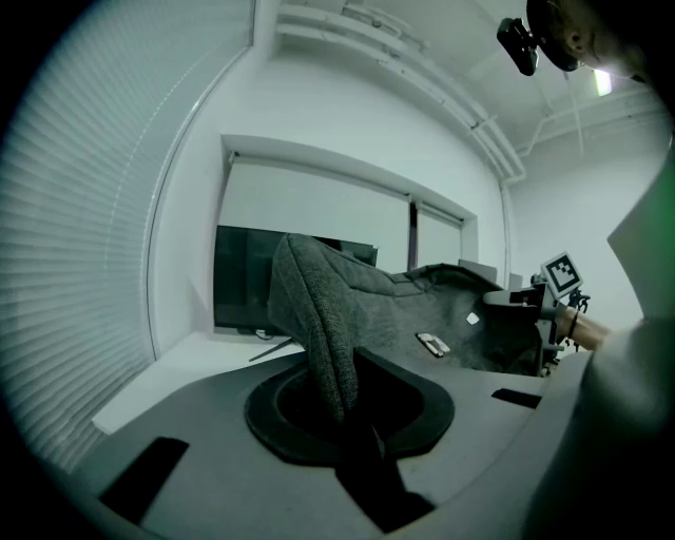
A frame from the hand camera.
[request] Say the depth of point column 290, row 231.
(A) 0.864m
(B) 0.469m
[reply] (A) 0.864m
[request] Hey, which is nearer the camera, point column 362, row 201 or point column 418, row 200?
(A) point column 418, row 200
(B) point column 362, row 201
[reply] (B) point column 362, row 201
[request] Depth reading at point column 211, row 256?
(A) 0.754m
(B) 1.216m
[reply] (A) 0.754m
